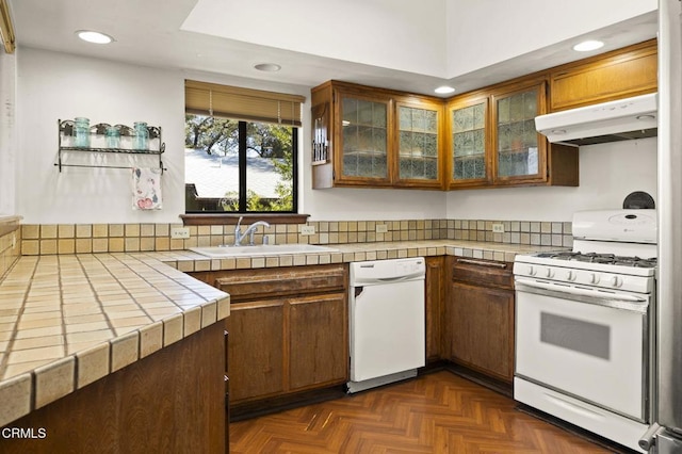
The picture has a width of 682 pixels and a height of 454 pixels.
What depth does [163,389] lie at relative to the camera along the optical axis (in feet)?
3.69

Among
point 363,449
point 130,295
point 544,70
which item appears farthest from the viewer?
point 544,70

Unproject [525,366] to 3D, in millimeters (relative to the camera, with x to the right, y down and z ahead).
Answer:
(1095, 824, 2742)

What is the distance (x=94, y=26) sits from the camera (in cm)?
237

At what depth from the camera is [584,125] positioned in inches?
103

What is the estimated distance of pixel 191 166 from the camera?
3295 millimetres

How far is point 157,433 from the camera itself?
3.59ft

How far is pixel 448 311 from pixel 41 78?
3048mm

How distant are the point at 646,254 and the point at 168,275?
2.51m

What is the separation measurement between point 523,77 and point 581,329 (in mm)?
1789

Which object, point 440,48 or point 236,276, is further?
point 440,48

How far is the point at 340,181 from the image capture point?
11.1 ft

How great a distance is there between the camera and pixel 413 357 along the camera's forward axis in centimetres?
323

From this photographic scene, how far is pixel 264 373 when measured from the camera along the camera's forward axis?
2.70m

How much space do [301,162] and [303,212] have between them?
0.39m

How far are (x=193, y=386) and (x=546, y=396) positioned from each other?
2.15 metres

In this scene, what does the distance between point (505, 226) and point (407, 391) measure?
1.54 m

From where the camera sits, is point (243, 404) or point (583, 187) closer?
point (243, 404)

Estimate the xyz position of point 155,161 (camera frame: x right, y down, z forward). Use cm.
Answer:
(-123, -43, 306)

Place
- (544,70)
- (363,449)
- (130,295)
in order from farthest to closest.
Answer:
(544,70)
(363,449)
(130,295)

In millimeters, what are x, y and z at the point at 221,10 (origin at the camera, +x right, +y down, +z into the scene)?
(-655, -1185, 2529)

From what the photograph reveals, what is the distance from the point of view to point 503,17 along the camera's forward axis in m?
3.04

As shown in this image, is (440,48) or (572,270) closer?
(572,270)
